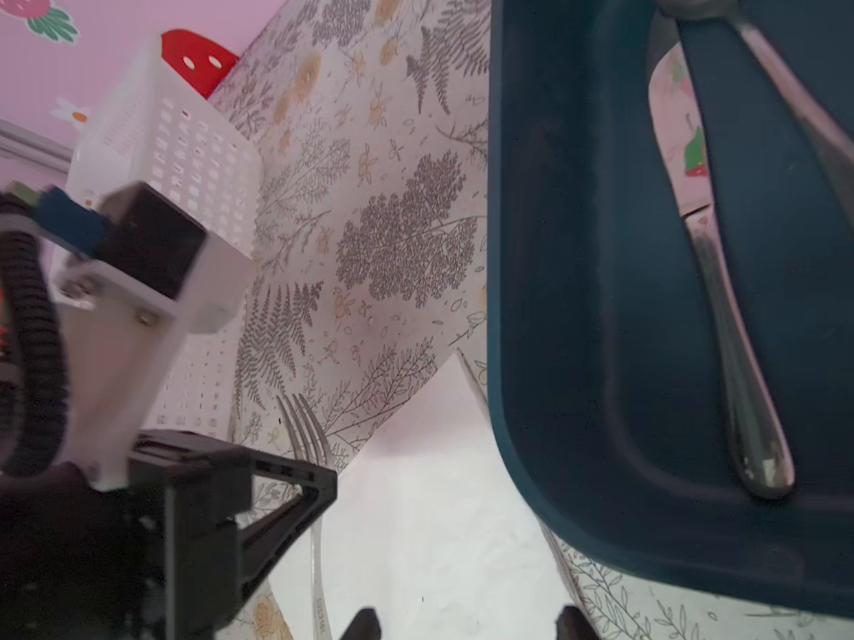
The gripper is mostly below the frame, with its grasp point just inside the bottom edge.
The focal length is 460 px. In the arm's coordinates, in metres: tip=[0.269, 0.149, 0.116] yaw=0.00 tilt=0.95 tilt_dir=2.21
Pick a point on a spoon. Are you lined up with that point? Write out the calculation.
Spoon: at (816, 134)
Going straight down, the gripper lands at: (643, 570)
Error right in the picture ≈ 0.073 m
Error up in the picture ≈ 0.135 m
Picture right, in the arm's axes = (cos(yaw), sin(yaw)) = (cos(0.00), sin(0.00)) = (1.000, 0.000)
Picture up, in the arm's axes = (-sin(yaw), cos(yaw)) = (0.000, 1.000)
Move = error right * picture right + error up * picture up = 0.073 * (1.000, 0.000) + 0.135 * (0.000, 1.000) = (0.073, 0.135) m
Goal = tip + move = (0.269, 0.149) + (0.073, 0.135) = (0.342, 0.284) m
Length of the move = sqrt(0.073^2 + 0.135^2) = 0.153 m
Lined up (within 0.02 m)? 0.153 >= 0.02, so no
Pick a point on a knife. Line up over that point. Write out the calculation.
Knife: at (714, 292)
Going straight down, the gripper lands at: (643, 570)
Error right in the picture ≈ 0.037 m
Error up in the picture ≈ 0.092 m
Picture right, in the arm's axes = (cos(yaw), sin(yaw)) = (cos(0.00), sin(0.00)) = (1.000, 0.000)
Picture up, in the arm's axes = (-sin(yaw), cos(yaw)) = (0.000, 1.000)
Move = error right * picture right + error up * picture up = 0.037 * (1.000, 0.000) + 0.092 * (0.000, 1.000) = (0.037, 0.092) m
Goal = tip + move = (0.269, 0.149) + (0.037, 0.092) = (0.306, 0.241) m
Length of the move = sqrt(0.037^2 + 0.092^2) = 0.099 m
Lined up before the move (within 0.02 m)? 0.099 >= 0.02, so no
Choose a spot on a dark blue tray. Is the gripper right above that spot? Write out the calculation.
Dark blue tray: at (565, 329)
Going straight down, the gripper lands at: (643, 570)
Error right in the picture ≈ -0.011 m
Error up in the picture ≈ 0.084 m
Picture right, in the arm's axes = (cos(yaw), sin(yaw)) = (cos(0.00), sin(0.00)) = (1.000, 0.000)
Picture up, in the arm's axes = (-sin(yaw), cos(yaw)) = (0.000, 1.000)
Move = error right * picture right + error up * picture up = -0.011 * (1.000, 0.000) + 0.084 * (0.000, 1.000) = (-0.011, 0.084) m
Goal = tip + move = (0.269, 0.149) + (-0.011, 0.084) = (0.258, 0.233) m
Length of the move = sqrt((-0.011)^2 + 0.084^2) = 0.085 m
Lined up (within 0.02 m)? 0.085 >= 0.02, so no
